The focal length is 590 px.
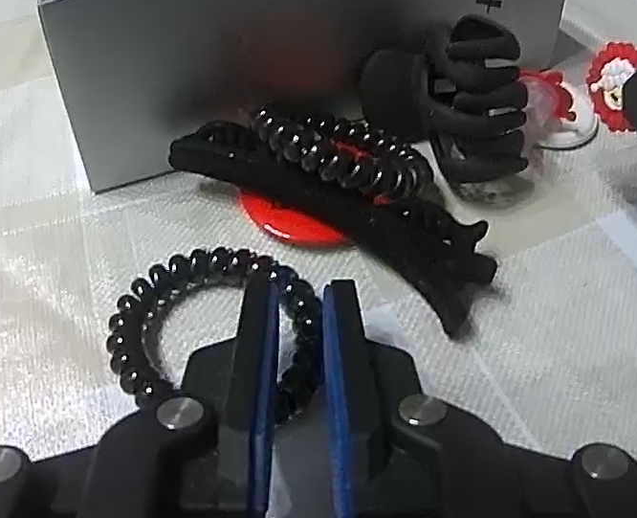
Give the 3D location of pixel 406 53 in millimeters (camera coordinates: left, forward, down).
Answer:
(-28, 173, -63)

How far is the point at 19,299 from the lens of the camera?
0.14m

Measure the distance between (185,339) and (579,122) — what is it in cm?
15.3

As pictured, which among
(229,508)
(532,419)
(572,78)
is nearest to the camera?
(229,508)

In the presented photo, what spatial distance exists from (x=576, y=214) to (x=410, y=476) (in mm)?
118

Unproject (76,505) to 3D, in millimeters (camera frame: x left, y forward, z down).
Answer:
(32, 71, 35)

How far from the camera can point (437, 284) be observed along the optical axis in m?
0.14

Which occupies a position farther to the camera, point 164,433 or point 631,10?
point 631,10

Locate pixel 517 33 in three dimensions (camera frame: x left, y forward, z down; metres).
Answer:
(-0.074, 0.195, -0.080)

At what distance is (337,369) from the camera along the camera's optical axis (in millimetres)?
96

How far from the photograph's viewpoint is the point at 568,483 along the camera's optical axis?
7.5 centimetres

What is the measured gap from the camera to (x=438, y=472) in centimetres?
7.5

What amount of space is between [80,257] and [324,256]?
2.67 inches

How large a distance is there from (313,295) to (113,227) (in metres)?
0.06

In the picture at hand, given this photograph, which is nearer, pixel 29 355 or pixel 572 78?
pixel 29 355

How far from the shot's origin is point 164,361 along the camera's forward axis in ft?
0.44

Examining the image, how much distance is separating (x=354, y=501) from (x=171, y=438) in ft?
0.09

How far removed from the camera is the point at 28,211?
0.545ft

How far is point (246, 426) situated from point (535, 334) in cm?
8.5

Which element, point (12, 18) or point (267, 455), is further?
point (12, 18)

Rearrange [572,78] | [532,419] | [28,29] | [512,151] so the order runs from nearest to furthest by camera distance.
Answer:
[532,419], [512,151], [572,78], [28,29]

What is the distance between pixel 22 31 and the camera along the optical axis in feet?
0.80

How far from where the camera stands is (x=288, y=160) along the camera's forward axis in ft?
0.51
